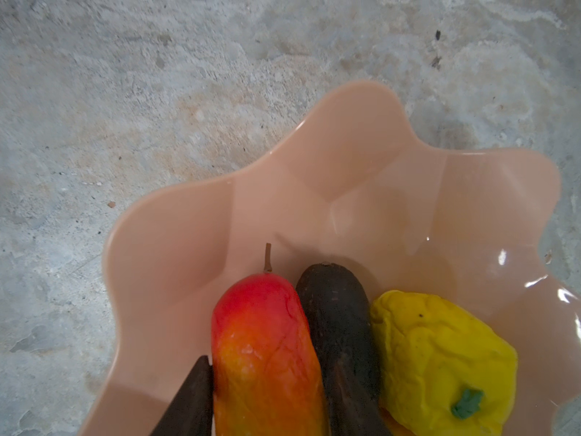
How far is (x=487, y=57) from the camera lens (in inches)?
7.79

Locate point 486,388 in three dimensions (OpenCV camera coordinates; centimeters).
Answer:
(8.1, 6.6, 10.0)

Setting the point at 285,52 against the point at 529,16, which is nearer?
the point at 285,52

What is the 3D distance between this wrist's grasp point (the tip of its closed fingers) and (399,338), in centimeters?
5.7

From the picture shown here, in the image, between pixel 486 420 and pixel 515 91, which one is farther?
pixel 515 91

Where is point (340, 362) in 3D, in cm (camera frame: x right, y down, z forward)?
(1.8, 4.9, 8.8)

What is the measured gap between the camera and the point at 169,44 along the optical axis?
0.148 meters

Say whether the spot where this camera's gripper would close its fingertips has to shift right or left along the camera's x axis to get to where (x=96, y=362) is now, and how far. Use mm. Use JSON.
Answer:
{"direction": "left", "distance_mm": 108}

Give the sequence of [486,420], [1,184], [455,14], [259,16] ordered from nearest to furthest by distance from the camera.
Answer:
[486,420]
[1,184]
[259,16]
[455,14]

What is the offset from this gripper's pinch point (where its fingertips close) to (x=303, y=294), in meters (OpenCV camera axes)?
(0.010, -0.018, 0.030)

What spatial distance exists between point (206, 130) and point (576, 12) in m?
0.316

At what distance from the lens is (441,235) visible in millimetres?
152

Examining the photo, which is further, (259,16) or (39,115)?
(259,16)

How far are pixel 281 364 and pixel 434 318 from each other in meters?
0.078

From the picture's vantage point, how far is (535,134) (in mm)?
206

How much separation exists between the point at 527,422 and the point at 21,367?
286mm

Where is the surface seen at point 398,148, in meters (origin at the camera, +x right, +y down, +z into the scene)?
(0.052, -0.031, 0.121)

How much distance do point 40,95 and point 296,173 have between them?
147 millimetres

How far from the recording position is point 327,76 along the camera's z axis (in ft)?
0.555

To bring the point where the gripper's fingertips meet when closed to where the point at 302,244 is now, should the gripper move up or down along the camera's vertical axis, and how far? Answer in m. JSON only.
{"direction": "up", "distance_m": 0.039}

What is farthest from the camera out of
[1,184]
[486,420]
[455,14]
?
[455,14]

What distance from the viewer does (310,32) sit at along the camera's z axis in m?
0.168

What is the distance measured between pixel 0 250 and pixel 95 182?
58 millimetres

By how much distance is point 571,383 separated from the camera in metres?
0.133

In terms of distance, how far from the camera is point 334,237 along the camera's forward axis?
0.151 m

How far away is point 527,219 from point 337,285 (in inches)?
4.09

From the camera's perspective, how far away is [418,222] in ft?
0.494
